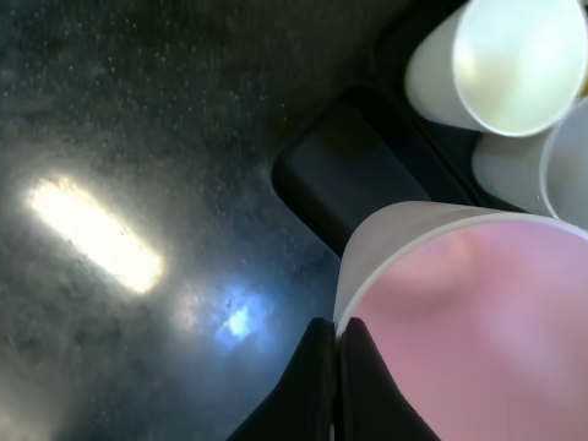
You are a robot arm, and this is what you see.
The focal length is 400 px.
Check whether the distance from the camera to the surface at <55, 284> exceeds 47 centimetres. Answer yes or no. No.
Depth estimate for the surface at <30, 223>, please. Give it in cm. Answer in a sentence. The surface at <30, 223> lies at roughly 24.4 centimetres from the camera.
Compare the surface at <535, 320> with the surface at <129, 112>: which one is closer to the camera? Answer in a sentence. Between the surface at <535, 320> and the surface at <129, 112>, the one more in the foreground is the surface at <535, 320>.
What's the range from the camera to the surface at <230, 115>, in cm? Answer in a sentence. In camera coordinates, the surface at <230, 115> has a depth of 25.3 centimetres.
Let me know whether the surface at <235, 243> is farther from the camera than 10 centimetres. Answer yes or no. Yes.
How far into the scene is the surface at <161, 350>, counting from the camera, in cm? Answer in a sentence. In this image, the depth of the surface at <161, 350> is roughly 27.2 centimetres.
